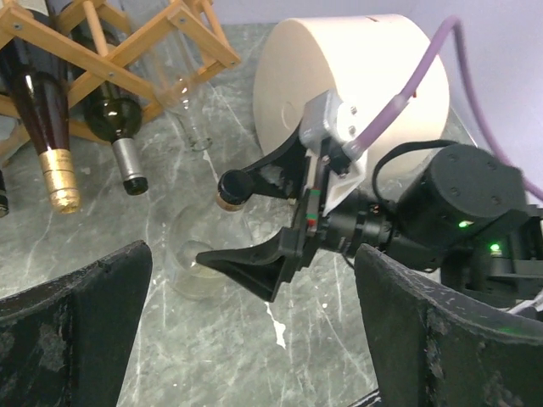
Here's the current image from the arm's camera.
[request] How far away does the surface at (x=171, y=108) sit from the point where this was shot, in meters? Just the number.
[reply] 0.440
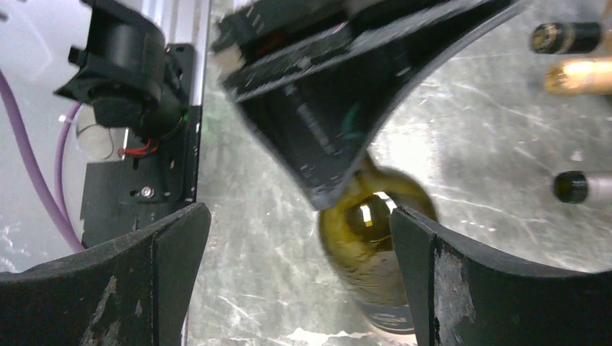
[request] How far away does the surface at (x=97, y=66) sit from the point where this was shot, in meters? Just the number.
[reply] 0.223
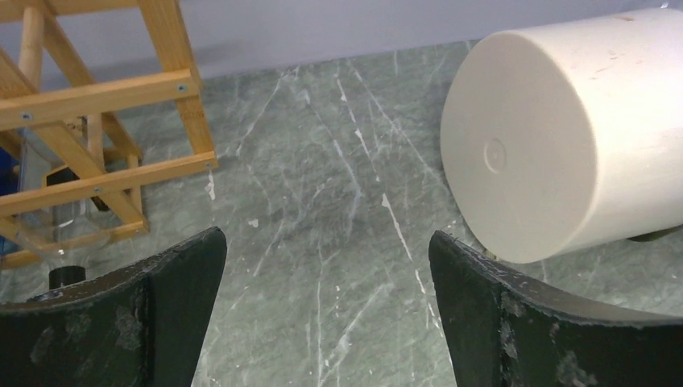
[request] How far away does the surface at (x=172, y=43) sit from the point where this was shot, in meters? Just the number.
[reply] 0.243
